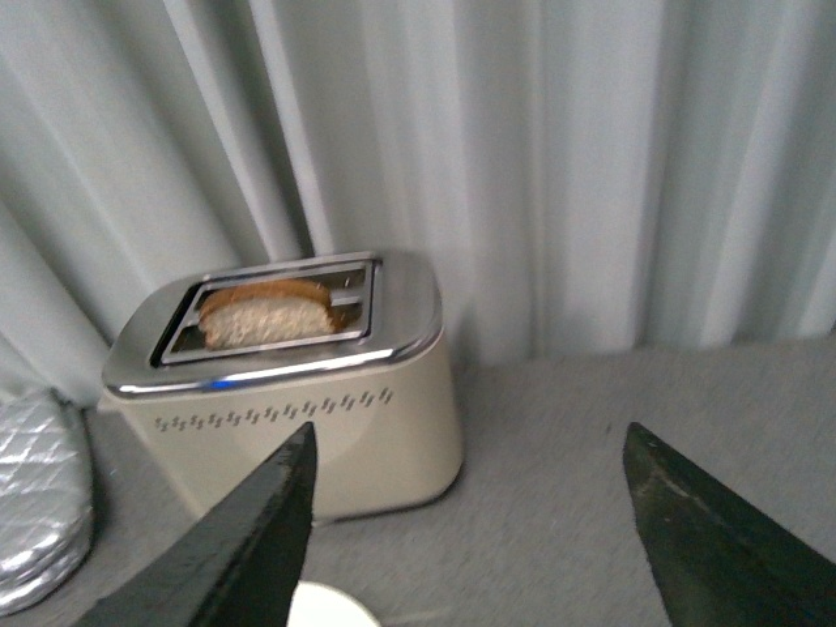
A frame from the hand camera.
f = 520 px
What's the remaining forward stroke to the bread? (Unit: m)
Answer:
0.23
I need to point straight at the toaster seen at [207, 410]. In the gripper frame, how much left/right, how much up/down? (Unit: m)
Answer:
0.15 to the left, then 0.16 down
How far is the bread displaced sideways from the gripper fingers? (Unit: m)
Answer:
0.11 to the left
